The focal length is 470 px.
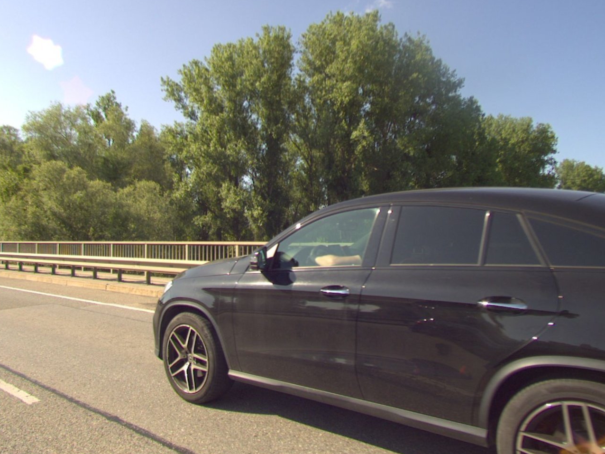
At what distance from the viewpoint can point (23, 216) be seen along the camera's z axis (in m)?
24.1

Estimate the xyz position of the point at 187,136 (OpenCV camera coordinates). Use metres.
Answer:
(-14.83, -11.36, 60.10)

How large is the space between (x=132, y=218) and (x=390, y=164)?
35.8 metres

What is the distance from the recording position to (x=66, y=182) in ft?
83.8

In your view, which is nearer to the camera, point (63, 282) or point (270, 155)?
point (63, 282)

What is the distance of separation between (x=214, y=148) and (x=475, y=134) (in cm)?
3793

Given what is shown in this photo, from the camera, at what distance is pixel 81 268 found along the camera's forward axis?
1292 cm

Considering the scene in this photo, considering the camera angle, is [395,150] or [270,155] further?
[270,155]

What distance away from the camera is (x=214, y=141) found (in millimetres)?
61595

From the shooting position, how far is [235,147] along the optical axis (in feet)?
224

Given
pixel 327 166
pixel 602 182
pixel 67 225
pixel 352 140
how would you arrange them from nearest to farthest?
1. pixel 602 182
2. pixel 67 225
3. pixel 352 140
4. pixel 327 166

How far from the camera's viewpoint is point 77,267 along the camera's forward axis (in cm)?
1312

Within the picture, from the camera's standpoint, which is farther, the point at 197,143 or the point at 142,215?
the point at 197,143

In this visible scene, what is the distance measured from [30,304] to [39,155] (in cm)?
3256

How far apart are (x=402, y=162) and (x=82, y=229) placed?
39.4 m

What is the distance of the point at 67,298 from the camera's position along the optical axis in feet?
37.3

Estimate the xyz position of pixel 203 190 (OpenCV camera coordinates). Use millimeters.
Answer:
(-13934, -4951, 65658)

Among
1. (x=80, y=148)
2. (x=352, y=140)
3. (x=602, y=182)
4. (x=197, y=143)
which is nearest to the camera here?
(x=602, y=182)

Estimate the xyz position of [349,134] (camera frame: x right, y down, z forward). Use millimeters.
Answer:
(5118, -9805, 52332)

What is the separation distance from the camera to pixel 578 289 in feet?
7.70

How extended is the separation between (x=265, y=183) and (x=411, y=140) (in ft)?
63.7

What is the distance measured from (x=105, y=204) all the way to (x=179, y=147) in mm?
38614

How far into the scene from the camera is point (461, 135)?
183 ft
